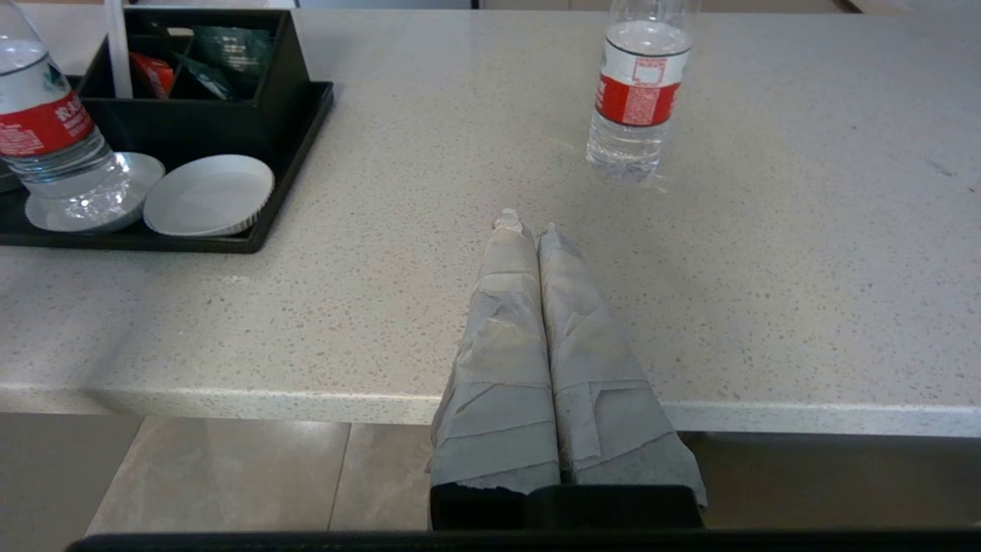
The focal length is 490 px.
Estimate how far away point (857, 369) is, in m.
0.324
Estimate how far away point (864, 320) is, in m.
0.349
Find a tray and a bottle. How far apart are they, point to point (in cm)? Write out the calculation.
Tray: pixel (134, 238), depth ≈ 38.8 cm
Bottle: pixel (648, 39), depth ≈ 36.3 cm
Offset in the image plane ≈ 42.6 cm
Depth offset = 38.8 - 36.3 = 2.5 cm
Distance = √(offset in the image plane² + depth offset²) = √(42.6² + 2.5²) = 42.7 cm
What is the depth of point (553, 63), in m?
0.577
